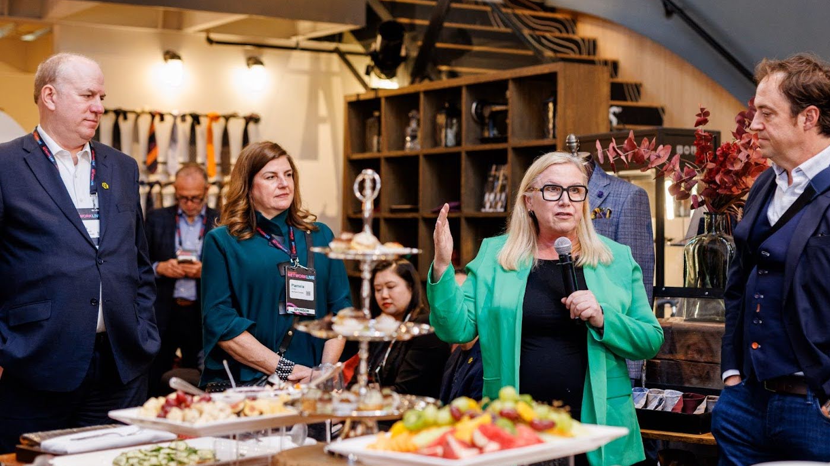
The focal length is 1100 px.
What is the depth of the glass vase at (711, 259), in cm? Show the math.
Endpoints: (711, 212), (705, 321)
Actual size ≈ 39.0 cm
Size in the image = √((711 - 705)² + (321 - 212)²) = 109 px
Distance = focal length × actual size / size in the image = 1100 × 39.0 / 109 = 393.6 cm
